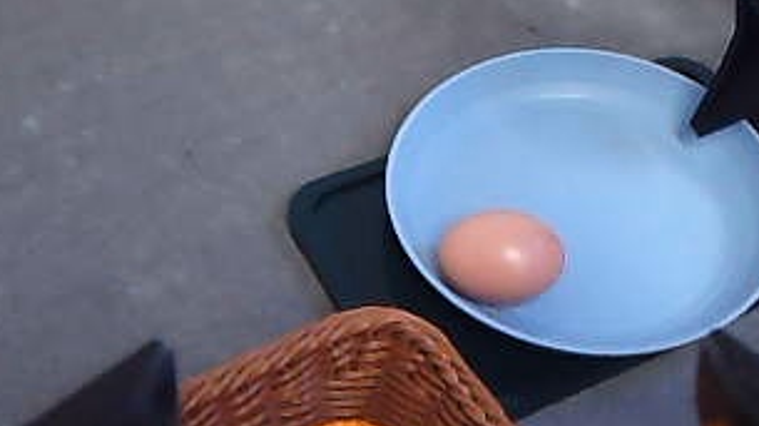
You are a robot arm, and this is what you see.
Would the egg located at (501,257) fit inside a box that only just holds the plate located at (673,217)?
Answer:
yes
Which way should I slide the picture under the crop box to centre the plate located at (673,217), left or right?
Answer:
left
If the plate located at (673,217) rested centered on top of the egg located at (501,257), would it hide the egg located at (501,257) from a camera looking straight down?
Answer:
yes
